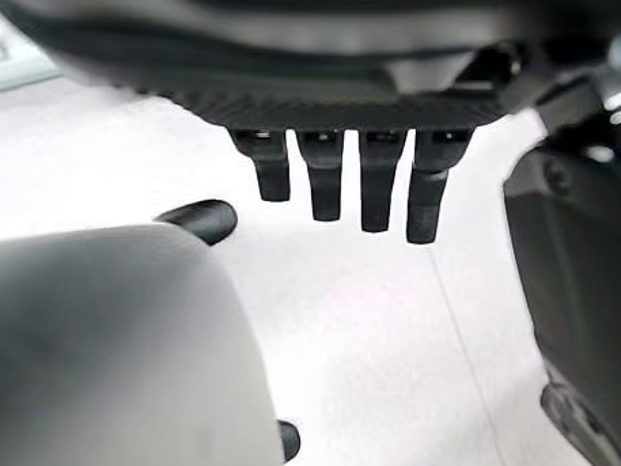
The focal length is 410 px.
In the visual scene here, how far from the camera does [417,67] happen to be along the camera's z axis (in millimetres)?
75

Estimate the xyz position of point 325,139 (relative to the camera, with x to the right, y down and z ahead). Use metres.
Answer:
(0.005, -0.027, 0.120)

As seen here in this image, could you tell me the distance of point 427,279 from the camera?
0.63 metres

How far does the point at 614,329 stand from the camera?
11.1cm

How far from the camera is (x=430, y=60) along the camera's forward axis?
7.5cm

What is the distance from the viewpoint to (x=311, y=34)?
0.204 ft

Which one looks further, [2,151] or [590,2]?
[2,151]

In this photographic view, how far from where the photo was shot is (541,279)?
0.13 metres

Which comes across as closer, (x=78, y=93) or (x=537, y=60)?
(x=537, y=60)

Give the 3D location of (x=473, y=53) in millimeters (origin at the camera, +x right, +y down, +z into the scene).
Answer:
(31, -34, 78)

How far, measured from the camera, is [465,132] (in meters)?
0.11

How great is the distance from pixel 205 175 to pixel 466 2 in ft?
1.73

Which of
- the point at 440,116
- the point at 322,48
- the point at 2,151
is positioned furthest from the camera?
the point at 2,151

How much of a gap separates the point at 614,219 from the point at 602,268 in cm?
1.6

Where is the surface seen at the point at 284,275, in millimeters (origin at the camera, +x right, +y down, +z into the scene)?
(-34, 58, 581)

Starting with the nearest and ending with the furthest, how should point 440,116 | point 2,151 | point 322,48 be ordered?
point 322,48 → point 440,116 → point 2,151

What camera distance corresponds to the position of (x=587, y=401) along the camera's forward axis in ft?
0.43

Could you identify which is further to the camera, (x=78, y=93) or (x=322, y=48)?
(x=78, y=93)

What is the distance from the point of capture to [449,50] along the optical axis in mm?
74

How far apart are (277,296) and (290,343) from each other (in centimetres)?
6.7

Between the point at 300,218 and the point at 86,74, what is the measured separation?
525 mm

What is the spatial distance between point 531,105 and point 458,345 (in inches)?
23.78

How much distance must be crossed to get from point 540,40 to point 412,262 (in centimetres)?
56.5
